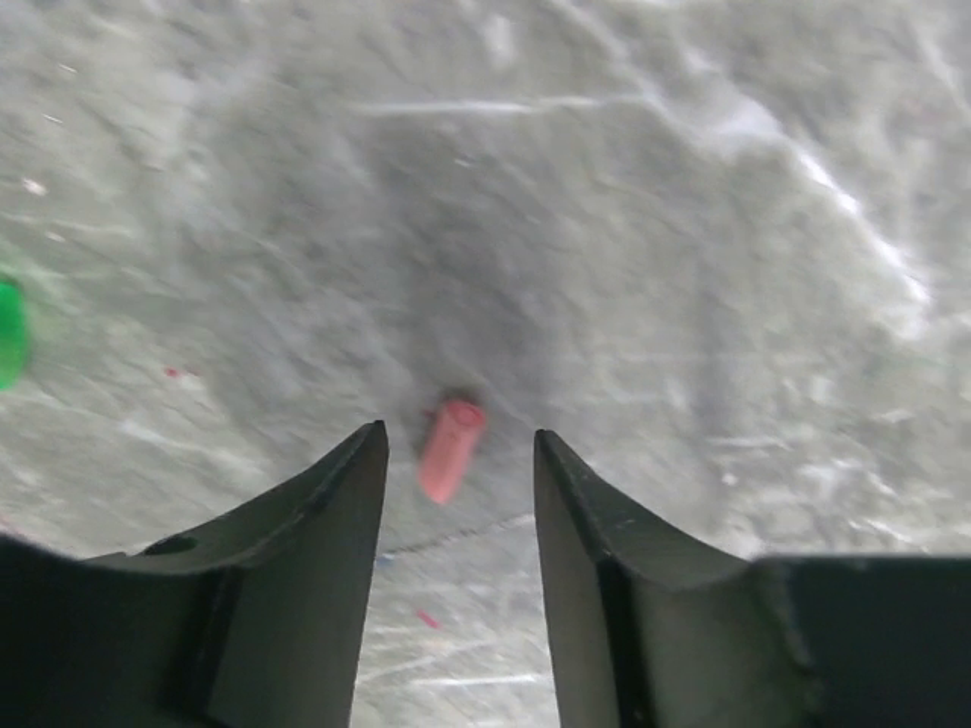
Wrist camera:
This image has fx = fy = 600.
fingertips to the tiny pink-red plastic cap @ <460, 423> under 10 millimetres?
Nope.
